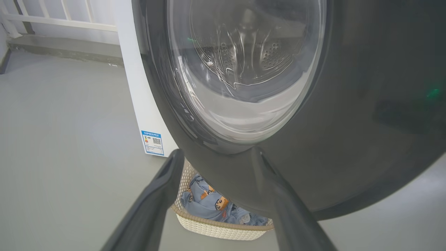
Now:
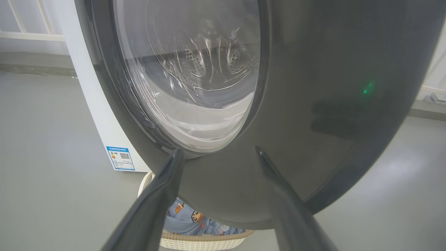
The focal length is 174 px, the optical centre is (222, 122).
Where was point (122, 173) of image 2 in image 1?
[152, 157]
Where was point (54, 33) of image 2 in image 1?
[96, 22]
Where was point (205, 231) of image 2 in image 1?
[226, 220]
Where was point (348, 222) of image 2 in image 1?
[370, 232]
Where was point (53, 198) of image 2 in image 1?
[91, 172]
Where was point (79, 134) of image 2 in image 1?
[114, 117]
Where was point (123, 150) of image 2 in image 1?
[156, 135]
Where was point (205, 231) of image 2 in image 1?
[225, 220]
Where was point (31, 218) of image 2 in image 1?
[71, 188]
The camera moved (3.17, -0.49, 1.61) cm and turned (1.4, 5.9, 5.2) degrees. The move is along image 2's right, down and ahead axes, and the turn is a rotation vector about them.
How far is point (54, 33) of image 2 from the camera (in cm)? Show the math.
Same point in image 1: (96, 22)
Lens distortion: too large to triangulate
Depth ≈ 98.1 cm
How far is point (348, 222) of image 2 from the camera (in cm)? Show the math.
Same point in image 1: (370, 232)
Lens distortion: too large to triangulate
Depth ≈ 54.4 cm
